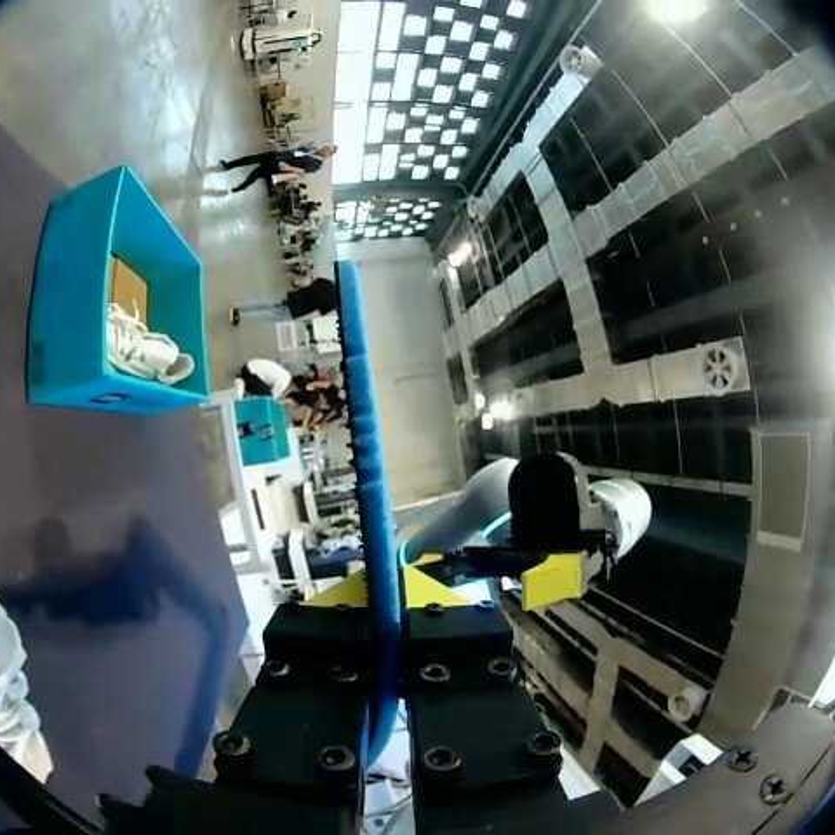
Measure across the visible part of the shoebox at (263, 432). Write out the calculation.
True span: about 29.0 cm
Edges: (259, 396), (267, 464)
Span in pixels = sqrt((267 - 259)^2 + (464 - 396)^2) = 68 px
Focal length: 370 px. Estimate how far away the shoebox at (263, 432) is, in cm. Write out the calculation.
Distance from the camera = focal length * true span / span in pixels = 370 * 29.0 / 68 = 157.8 cm
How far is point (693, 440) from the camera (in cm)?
418.8
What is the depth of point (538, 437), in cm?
761.6
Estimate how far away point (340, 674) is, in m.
0.074
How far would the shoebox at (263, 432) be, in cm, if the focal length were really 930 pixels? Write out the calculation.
Distance from the camera = focal length * true span / span in pixels = 930 * 29.0 / 68 = 396.6 cm
